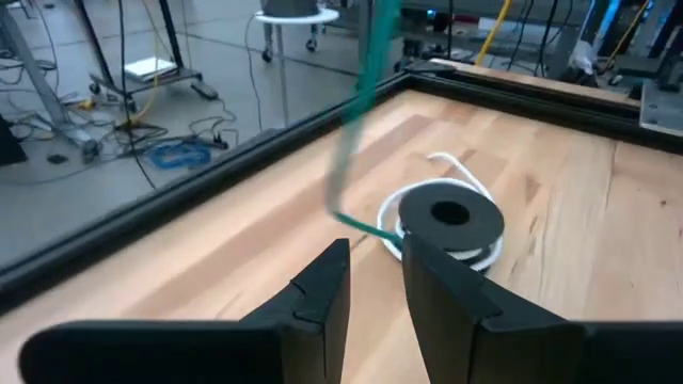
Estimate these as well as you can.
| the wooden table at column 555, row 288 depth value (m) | 0.22 |
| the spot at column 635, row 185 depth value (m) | 0.32 |
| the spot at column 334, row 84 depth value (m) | 2.69 |
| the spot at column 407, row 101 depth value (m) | 0.47 |
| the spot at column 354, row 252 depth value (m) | 0.25 |
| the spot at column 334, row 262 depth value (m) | 0.08 |
